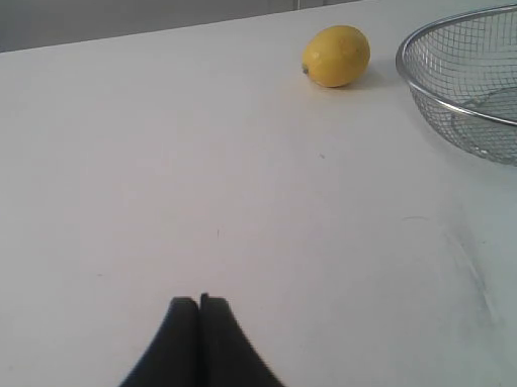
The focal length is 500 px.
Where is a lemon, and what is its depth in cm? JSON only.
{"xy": [337, 57], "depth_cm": 46.3}
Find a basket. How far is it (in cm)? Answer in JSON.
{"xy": [466, 113], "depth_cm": 32.5}
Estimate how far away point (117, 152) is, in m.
0.45
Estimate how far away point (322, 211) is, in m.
0.36
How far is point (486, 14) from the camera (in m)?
0.43
